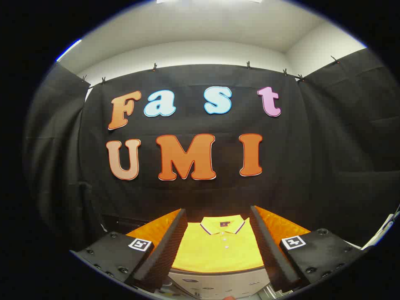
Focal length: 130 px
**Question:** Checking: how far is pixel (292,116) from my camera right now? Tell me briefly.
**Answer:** It's 0.876 metres away.

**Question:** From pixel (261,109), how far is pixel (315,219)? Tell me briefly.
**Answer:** ~1.223 metres

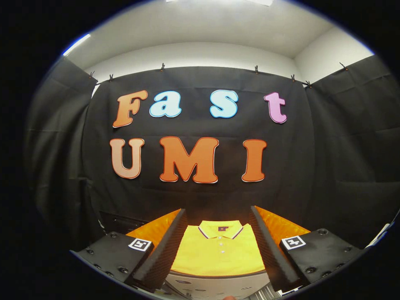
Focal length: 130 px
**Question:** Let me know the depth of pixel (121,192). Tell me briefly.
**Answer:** Looks like 0.845 metres.

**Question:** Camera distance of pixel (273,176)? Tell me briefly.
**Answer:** It's roughly 0.822 metres from the lens.

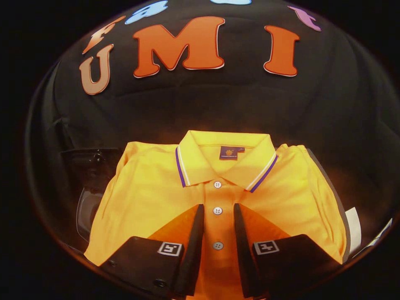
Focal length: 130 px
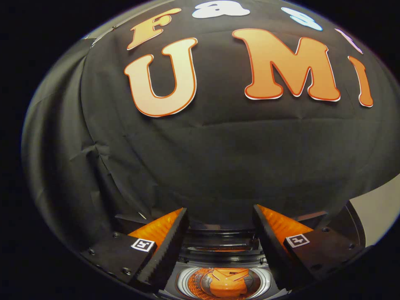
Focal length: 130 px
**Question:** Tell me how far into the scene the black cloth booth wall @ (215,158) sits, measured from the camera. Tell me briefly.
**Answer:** I'd say 0.488 metres.

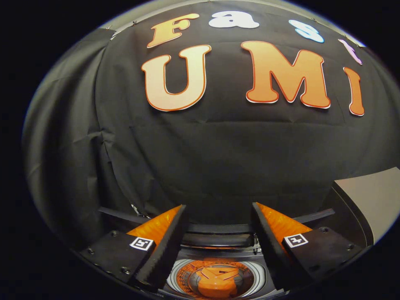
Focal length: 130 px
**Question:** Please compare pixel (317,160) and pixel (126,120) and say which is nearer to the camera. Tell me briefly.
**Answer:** Should be pixel (317,160).

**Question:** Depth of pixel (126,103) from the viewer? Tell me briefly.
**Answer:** Maybe 0.545 metres.

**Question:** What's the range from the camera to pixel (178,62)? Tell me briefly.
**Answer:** Roughly 0.419 metres.

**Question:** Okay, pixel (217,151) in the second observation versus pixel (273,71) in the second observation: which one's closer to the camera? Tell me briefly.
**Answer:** pixel (217,151) in the second observation

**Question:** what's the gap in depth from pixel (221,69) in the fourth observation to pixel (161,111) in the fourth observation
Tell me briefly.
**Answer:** It's 0.123 metres farther away.

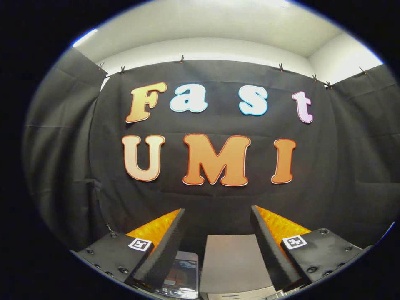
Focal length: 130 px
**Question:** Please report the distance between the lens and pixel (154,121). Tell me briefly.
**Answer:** Its depth is about 0.780 metres.

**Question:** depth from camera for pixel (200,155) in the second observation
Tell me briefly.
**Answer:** Looks like 0.840 metres.

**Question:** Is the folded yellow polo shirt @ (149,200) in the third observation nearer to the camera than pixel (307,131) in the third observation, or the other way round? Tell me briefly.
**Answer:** Should be the folded yellow polo shirt @ (149,200) in the third observation.

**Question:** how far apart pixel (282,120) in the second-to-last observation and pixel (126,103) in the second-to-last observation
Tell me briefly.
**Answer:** They're about 0.689 metres apart.

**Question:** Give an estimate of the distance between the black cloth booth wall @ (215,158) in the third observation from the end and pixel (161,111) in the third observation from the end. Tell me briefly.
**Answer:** Somewhere around 0.277 metres.

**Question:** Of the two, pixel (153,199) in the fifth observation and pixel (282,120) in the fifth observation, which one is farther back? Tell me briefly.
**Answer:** I'd go with pixel (153,199) in the fifth observation.

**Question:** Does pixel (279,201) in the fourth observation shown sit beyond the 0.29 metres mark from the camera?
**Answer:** Yes

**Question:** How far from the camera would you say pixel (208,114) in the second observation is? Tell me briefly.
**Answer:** The camera is 0.869 metres from pixel (208,114) in the second observation.

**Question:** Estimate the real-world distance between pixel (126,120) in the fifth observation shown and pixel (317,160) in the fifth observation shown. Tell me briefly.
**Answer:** That's roughly 0.925 metres.

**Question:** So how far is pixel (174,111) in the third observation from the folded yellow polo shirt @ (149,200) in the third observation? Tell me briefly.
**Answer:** Just about 0.501 metres.

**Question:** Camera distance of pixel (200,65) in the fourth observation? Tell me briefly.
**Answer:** Approximately 0.339 metres.

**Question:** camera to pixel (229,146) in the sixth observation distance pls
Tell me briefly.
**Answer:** Its depth is about 0.719 metres.

